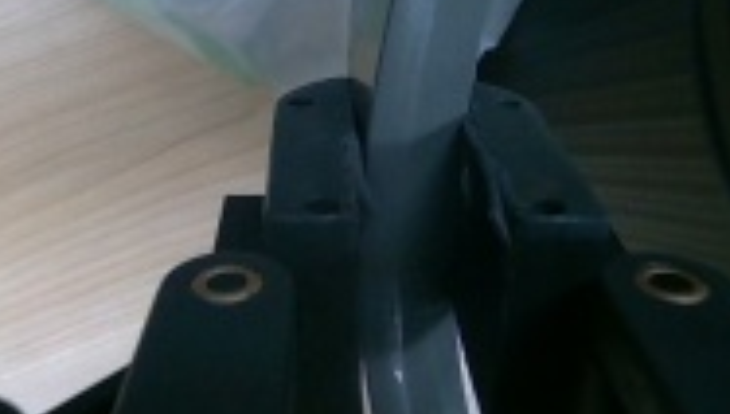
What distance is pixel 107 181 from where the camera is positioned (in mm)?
385

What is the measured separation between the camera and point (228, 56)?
328mm

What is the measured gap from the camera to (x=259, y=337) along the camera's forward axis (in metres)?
0.067

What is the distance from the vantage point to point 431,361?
0.329 feet

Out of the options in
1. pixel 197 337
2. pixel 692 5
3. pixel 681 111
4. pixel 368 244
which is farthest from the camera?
pixel 681 111

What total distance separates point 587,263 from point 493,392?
1.6 centimetres

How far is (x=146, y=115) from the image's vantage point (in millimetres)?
388

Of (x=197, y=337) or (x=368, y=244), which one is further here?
(x=368, y=244)

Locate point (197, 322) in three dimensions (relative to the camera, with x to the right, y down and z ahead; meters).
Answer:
(-0.014, 0.009, 0.069)

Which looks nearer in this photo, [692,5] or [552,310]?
[552,310]

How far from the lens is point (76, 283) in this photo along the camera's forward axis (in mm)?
384

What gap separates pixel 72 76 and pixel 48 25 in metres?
0.026

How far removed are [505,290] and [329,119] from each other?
29mm

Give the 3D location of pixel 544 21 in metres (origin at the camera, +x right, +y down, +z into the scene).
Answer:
(0.056, -0.058, 0.265)

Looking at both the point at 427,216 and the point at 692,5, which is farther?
the point at 692,5

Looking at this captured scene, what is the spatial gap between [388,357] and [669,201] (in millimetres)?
134

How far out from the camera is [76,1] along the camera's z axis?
376mm

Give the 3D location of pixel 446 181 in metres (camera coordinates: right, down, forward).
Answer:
(0.009, -0.003, 0.095)

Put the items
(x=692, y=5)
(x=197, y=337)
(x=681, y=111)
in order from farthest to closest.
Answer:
(x=681, y=111) → (x=692, y=5) → (x=197, y=337)

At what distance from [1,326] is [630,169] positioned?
11.16 inches

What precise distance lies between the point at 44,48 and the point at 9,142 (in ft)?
0.149

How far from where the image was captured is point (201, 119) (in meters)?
0.395

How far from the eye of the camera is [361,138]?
0.311ft
